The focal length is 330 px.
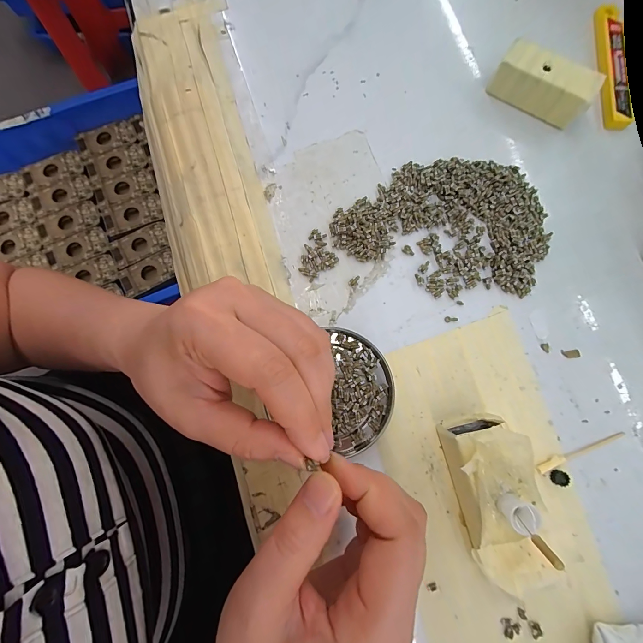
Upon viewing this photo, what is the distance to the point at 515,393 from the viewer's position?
0.688 feet

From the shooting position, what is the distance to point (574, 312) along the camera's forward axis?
0.719ft

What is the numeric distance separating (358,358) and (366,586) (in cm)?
11.6

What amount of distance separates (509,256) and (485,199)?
4.4 cm

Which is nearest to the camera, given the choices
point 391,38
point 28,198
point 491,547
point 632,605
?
point 491,547

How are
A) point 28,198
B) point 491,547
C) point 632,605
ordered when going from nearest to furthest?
point 491,547 < point 632,605 < point 28,198

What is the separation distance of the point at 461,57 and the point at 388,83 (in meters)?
0.06

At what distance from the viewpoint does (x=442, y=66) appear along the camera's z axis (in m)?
0.25

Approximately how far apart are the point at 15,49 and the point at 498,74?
172.4cm

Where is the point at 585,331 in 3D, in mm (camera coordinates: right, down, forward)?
(174, 7, 216)

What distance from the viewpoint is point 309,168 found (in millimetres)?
241

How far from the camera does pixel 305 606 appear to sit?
0.13 meters

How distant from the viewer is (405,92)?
25.0 cm

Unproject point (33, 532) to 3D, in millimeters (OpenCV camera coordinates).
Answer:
(-142, 104, 161)

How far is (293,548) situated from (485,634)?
15.3 cm

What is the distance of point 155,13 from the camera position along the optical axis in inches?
10.49

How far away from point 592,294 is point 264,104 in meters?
0.27

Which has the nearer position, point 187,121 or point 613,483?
point 613,483

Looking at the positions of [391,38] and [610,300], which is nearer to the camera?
[610,300]

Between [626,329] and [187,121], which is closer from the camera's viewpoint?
[626,329]

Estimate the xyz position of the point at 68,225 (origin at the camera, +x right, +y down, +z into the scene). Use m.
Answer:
(-0.413, -0.156, 0.533)

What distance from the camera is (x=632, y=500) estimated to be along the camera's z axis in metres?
0.20

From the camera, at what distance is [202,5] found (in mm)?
268
